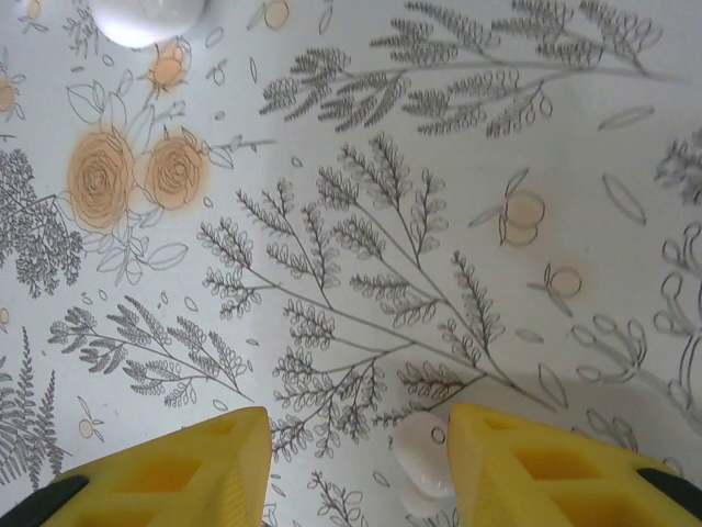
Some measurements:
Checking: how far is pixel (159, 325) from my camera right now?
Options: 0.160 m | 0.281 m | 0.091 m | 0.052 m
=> 0.160 m
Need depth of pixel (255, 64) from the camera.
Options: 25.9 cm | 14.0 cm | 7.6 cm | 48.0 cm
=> 14.0 cm
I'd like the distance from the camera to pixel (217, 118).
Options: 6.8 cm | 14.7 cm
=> 14.7 cm
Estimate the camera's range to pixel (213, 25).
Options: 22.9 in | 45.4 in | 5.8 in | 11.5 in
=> 5.8 in
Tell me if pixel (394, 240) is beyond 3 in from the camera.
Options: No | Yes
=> Yes
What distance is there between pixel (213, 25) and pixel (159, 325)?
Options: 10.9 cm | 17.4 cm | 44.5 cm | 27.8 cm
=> 10.9 cm
